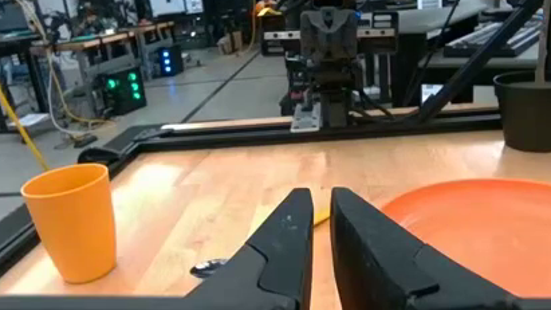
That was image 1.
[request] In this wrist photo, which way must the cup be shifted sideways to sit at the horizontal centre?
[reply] right
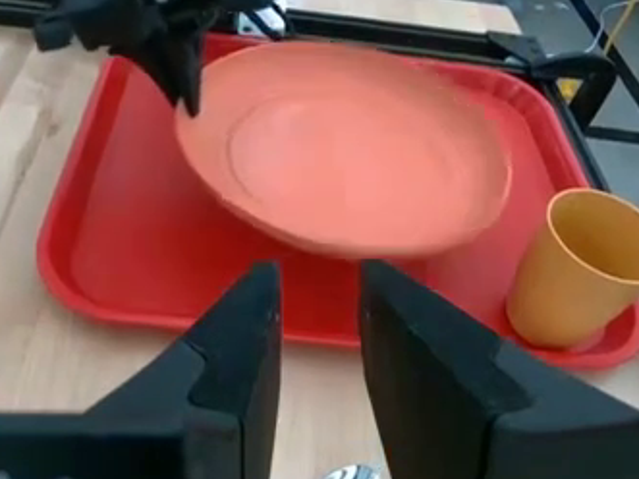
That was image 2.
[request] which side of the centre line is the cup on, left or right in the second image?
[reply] right
